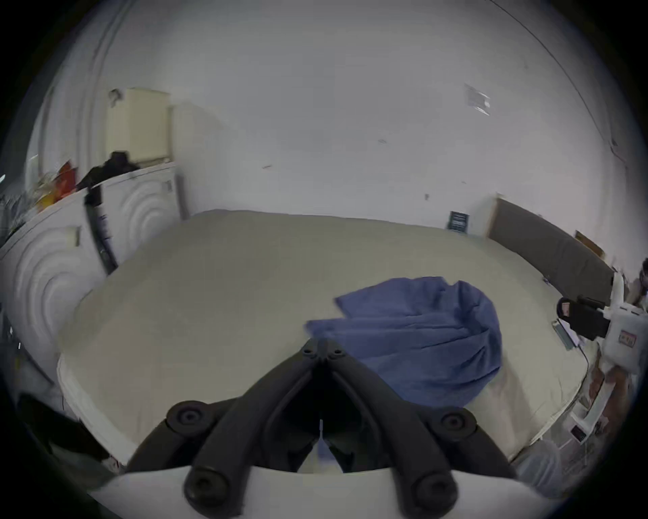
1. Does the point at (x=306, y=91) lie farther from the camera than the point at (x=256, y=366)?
yes
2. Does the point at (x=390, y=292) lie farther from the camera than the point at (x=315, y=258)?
no
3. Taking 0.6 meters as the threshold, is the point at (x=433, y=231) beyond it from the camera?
yes
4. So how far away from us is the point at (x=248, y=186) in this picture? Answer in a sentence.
From the viewpoint of this photo, the point at (x=248, y=186) is 1.045 meters away.
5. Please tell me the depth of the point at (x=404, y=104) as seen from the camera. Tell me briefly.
The depth of the point at (x=404, y=104) is 0.791 meters.
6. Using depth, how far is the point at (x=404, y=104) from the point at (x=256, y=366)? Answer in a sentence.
A straight line from the point at (x=404, y=104) to the point at (x=256, y=366) would be 1.319 meters long.
